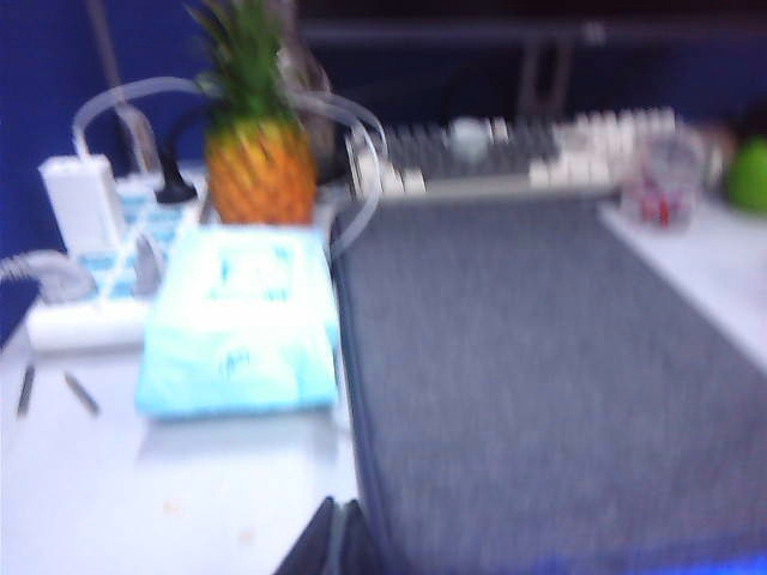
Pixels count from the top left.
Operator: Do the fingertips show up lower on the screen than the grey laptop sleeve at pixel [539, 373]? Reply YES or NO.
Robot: YES
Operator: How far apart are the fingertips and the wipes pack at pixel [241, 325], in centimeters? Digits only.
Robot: 25.7
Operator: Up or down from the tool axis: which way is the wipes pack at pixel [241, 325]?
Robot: down
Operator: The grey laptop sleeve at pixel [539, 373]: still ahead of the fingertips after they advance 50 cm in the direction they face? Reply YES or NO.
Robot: NO
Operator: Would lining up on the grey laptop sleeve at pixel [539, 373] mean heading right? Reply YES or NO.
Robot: YES
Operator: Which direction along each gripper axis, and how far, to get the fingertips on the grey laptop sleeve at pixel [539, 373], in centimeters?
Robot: 10.0 to the right, 13.5 down, 21.3 forward
